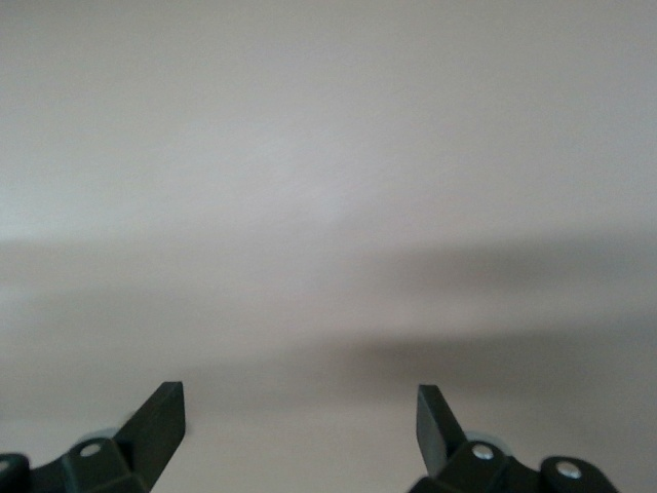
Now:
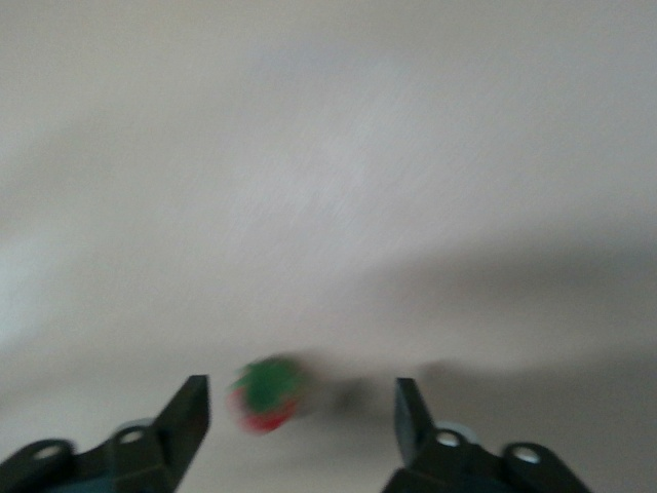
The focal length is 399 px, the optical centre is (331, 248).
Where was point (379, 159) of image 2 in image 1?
[312, 289]
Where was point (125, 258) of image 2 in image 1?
[126, 311]
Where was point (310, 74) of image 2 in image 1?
[276, 222]
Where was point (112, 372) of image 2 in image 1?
[105, 387]
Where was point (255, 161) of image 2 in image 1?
[230, 269]
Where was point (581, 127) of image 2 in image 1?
[432, 302]
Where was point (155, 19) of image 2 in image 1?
[171, 149]
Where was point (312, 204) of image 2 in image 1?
[265, 307]
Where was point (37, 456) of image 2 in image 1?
on the gripper
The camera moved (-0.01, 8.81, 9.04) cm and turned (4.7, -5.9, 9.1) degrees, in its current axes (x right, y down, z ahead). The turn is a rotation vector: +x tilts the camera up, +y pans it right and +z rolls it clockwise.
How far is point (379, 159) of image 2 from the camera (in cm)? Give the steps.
In image 1: (312, 289)
Lens distortion: small
With the camera's turn undone = (312, 289) rotated by (-4.7, 5.9, -9.1) degrees = (362, 322)
Shift in y = 322 − 159 = 163 px
Pixels from centre = 322 − 248 = 74 px
Depth = (focal length × move down − pixels from centre × move ahead) / shift = (399 × 8.81 − 74 × 9.04) / 163 = (3515.19 − 668.96) / 163 = 2846.23 / 163 = 17.5 cm
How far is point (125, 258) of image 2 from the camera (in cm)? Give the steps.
In image 1: (126, 311)
Lens distortion: small
With the camera's turn undone = (126, 311) rotated by (-4.7, 5.9, -9.1) degrees = (187, 369)
Shift in y = 369 − 258 = 111 px
Pixels from centre = 369 − 248 = 121 px
Depth = (focal length × move down − pixels from centre × move ahead) / shift = (399 × 8.81 − 121 × 9.04) / 111 = (3515.19 − 1093.84) / 111 = 2421.35 / 111 = 21.8 cm
